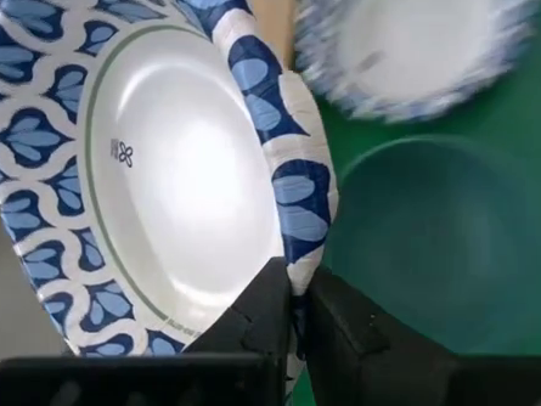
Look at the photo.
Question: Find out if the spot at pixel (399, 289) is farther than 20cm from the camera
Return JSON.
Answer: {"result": true}

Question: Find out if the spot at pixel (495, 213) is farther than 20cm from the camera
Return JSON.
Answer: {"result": true}

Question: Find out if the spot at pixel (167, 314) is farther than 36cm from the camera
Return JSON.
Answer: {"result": false}

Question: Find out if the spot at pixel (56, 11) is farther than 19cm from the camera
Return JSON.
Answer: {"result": false}

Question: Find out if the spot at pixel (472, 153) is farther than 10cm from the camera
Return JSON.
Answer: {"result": true}

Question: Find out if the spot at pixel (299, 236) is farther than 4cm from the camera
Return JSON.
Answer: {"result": true}

